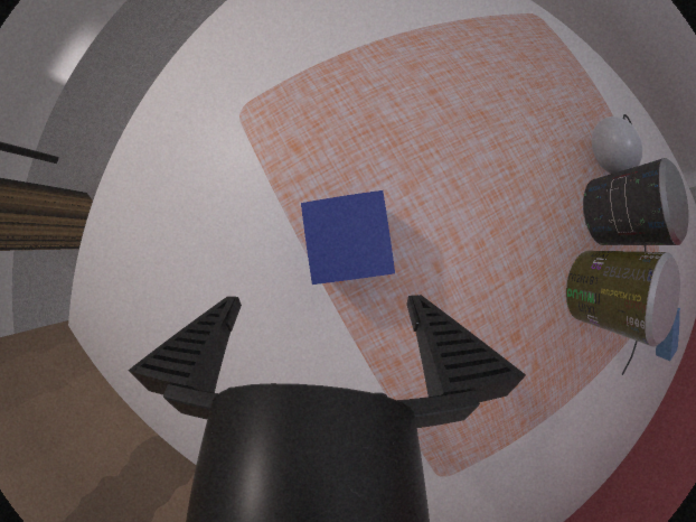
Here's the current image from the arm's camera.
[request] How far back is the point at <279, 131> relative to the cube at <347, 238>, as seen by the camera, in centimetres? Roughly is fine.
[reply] 5
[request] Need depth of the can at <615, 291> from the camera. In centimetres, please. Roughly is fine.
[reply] 12
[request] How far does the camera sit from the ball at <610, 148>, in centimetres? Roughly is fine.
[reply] 14
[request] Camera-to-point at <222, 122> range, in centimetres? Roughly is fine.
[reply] 21
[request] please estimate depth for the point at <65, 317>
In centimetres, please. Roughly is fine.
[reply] 129
